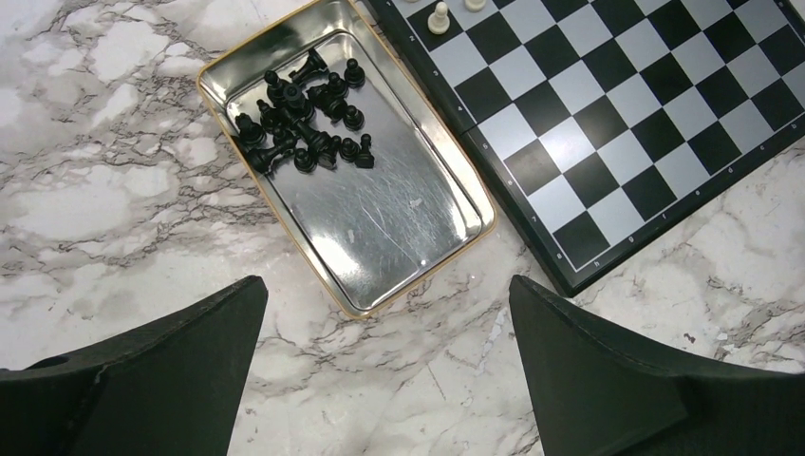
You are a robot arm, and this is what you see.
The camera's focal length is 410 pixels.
How far is the silver tray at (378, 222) laterally from where the fingertips are?
Answer: 1.3 centimetres left.
distance gripper fingertips→the white pawn at (437, 19)?
Answer: About 23.4 centimetres.
Figure out whether the board at (616, 104) lies left or right of the hand.
Answer: Right.
How far does the arm still need to advance before the fingertips are even with the silver tray?
Answer: About 12.0 centimetres.
How far does the hand have to reach forward to get level with the board at (616, 104)?
Answer: About 18.8 centimetres.
